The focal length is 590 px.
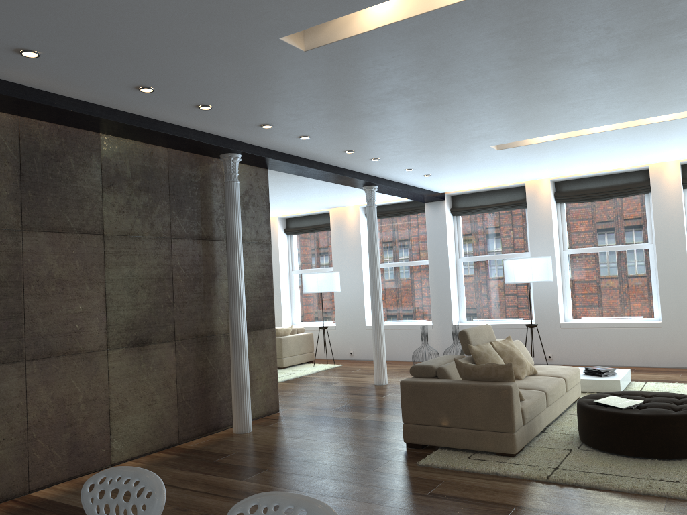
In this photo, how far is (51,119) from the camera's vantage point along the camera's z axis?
4732 mm

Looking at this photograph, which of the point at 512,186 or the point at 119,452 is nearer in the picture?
the point at 119,452

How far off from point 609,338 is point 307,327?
574 cm

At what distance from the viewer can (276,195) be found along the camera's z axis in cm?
976

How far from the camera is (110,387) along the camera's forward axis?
5.15 metres

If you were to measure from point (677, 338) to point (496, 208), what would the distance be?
3447 mm

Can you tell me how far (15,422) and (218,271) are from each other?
2457 millimetres

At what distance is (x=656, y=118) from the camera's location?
6.30 metres

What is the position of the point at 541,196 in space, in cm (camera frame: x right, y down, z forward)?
(324, -100, 972)

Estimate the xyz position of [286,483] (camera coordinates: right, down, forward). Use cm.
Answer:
(-42, 168, 442)

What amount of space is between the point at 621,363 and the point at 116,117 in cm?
788

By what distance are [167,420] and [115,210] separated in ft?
6.63

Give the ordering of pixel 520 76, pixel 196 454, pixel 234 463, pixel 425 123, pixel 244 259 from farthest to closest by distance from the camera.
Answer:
pixel 244 259 → pixel 425 123 → pixel 196 454 → pixel 234 463 → pixel 520 76

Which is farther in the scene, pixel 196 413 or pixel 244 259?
pixel 244 259

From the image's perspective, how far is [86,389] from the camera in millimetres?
4966

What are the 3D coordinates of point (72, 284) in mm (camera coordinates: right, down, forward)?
(-2242, 225, 4927)

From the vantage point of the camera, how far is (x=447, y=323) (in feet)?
34.7

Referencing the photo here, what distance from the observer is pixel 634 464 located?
4.38 meters

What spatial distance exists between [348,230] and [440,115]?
624cm

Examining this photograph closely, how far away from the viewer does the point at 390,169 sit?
811 centimetres

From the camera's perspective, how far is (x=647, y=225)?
30.2 feet

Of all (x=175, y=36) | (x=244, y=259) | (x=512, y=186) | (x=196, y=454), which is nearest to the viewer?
(x=175, y=36)
